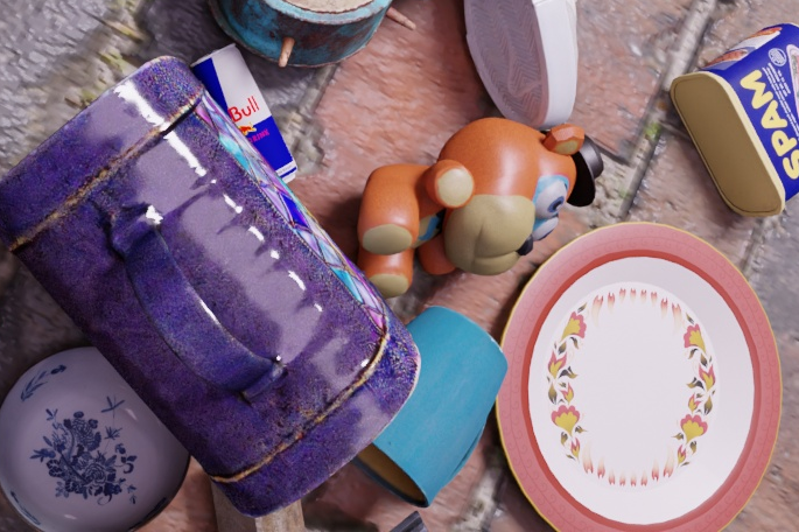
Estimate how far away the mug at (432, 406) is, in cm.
68.0
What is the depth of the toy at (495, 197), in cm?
68.5
